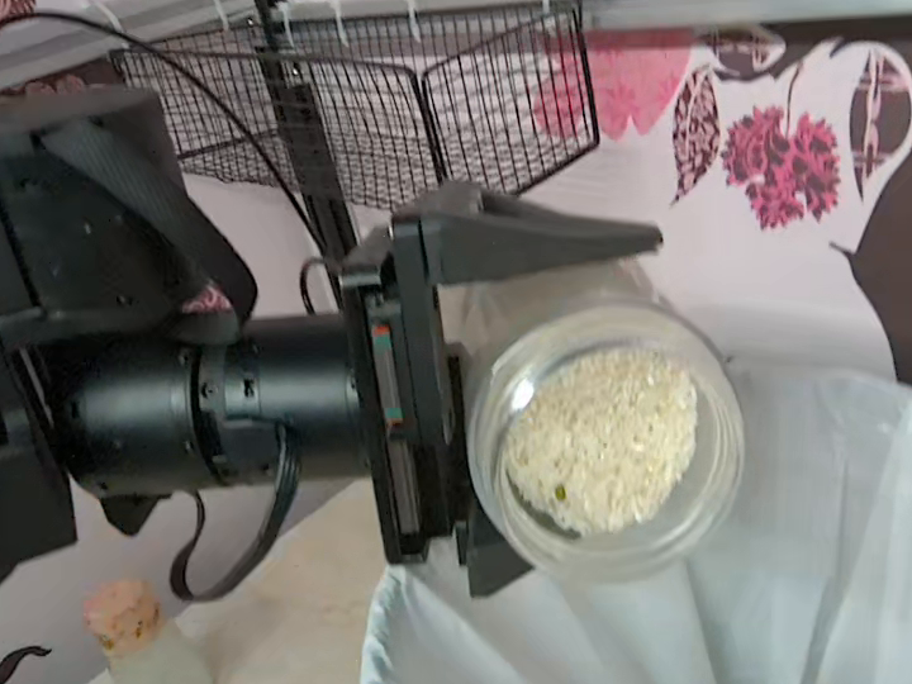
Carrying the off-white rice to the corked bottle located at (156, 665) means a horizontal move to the left in the frame.
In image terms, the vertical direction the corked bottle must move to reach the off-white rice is up.
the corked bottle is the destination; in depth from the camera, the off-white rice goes farther
